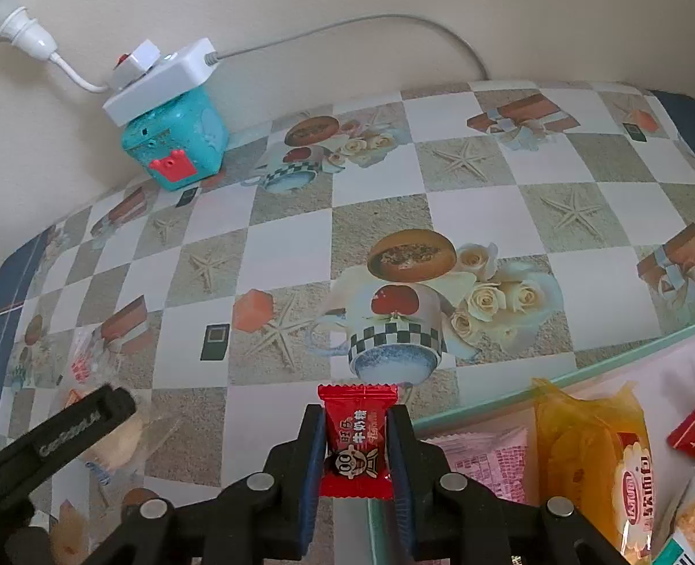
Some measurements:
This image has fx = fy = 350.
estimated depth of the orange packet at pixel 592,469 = 89 mm
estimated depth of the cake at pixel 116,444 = 171 mm
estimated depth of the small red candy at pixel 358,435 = 108 mm
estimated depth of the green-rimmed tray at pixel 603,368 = 129 mm
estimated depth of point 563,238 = 192 mm
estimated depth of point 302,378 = 189 mm
